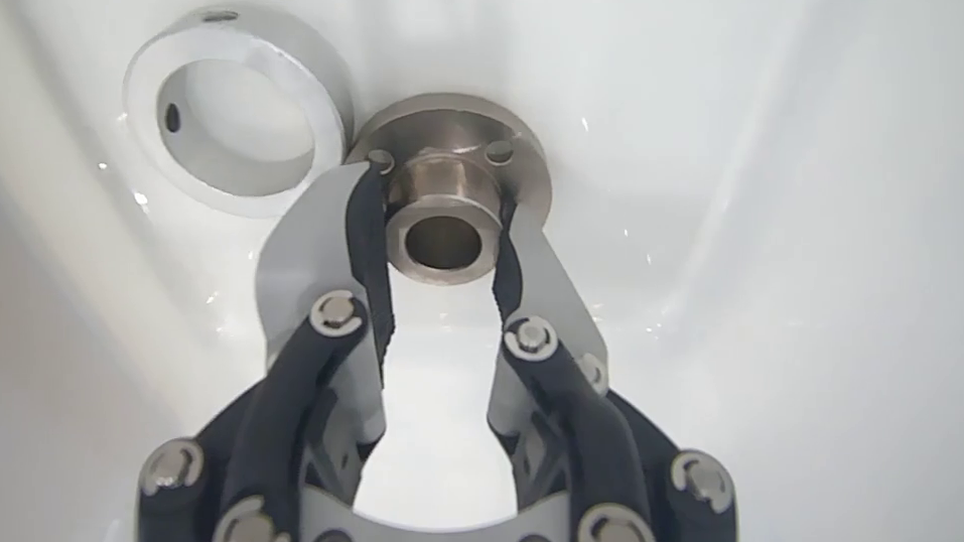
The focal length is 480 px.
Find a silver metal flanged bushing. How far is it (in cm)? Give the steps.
Pixel: (449, 155)
Edge pixels: (387, 210), (541, 148)
Size in the image = √((541 - 387)² + (210 - 148)²) = 166 px
True size ≈ 4.1 cm
Depth = focal length · true size / size in the image = 480 · 4.1 / 166 = 11.9 cm
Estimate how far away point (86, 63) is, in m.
0.118
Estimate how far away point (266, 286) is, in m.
0.095
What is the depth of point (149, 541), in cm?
6.4
